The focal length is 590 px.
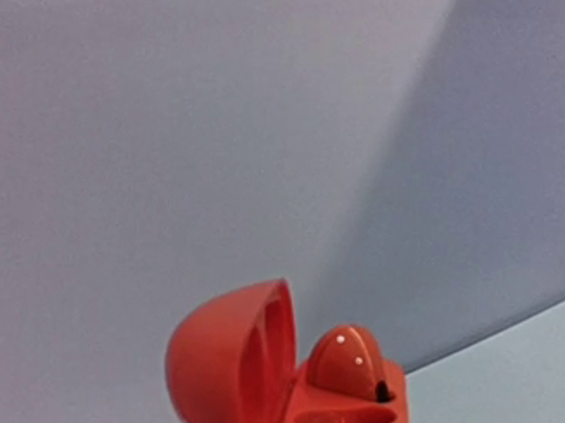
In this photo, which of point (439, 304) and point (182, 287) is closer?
point (182, 287)

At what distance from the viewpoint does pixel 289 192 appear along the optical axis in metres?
0.665

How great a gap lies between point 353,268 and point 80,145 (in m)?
0.358

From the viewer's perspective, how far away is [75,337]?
1.894 ft

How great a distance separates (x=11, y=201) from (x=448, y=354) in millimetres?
628

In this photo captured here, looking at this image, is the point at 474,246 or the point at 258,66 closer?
the point at 258,66

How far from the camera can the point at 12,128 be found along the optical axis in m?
0.521

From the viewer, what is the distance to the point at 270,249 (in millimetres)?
666

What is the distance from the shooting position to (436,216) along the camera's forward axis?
2.529 ft

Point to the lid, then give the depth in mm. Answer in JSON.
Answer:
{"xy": [230, 372], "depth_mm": 80}

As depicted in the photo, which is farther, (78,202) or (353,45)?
(353,45)

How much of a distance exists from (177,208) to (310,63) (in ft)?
0.722

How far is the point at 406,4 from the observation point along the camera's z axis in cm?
70.0

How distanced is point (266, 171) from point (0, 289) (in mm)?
309

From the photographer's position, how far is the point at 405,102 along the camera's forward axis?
72.0 centimetres

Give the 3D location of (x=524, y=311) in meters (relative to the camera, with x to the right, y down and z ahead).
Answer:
(0.392, 0.162, 0.890)

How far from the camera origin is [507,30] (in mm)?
785

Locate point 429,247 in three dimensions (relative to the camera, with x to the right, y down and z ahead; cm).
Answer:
(19.8, 4.9, 77.5)
